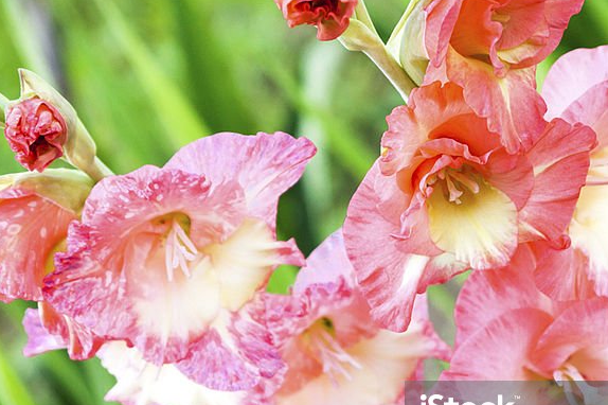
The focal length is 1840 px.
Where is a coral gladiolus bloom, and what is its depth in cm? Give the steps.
Position in the image: (186, 257)
Opposite edges: (121, 339), (282, 134)
Size in pixels = √((282 - 121)² + (339 - 134)²) = 261 px
Physical size ≈ 7.6 cm
Depth = focal length · physical size / size in pixels = 1840 · 7.6 / 261 = 53.6 cm
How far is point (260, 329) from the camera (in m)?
0.540
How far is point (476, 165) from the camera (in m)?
0.522
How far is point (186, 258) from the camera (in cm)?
54.4
